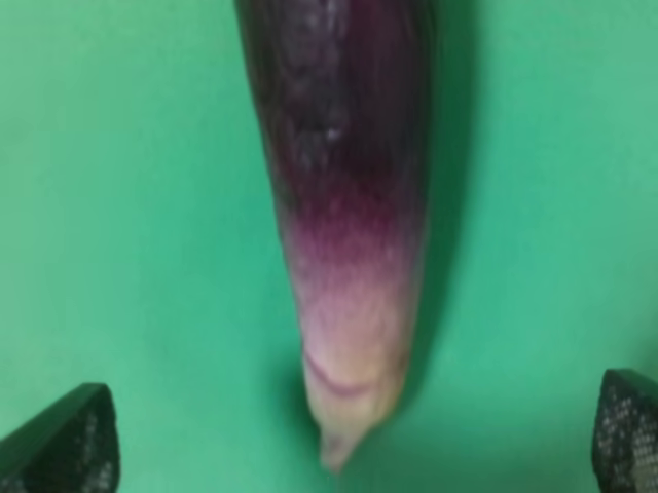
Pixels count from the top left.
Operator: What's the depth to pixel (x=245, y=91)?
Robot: 15.8 cm
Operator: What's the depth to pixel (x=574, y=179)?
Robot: 16.3 cm
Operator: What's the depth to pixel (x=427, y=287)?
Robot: 17.1 cm
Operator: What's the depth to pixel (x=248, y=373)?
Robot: 17.7 cm
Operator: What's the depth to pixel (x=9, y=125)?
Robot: 16.0 cm
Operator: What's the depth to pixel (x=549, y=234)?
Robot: 16.7 cm
